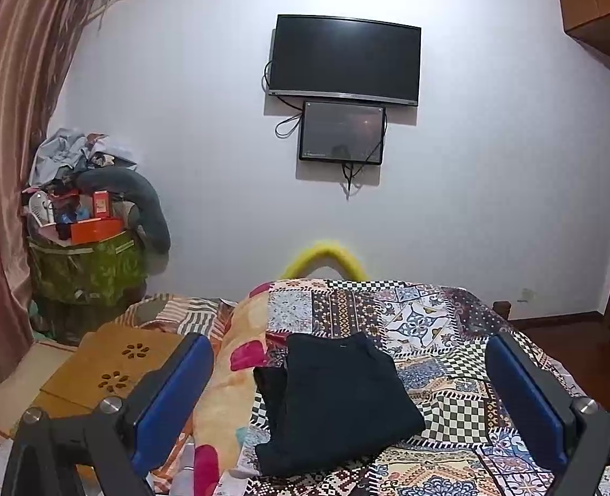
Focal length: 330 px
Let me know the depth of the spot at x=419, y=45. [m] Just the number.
1.35
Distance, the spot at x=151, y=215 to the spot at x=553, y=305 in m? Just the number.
2.56
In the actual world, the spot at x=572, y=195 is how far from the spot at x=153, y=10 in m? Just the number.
2.85
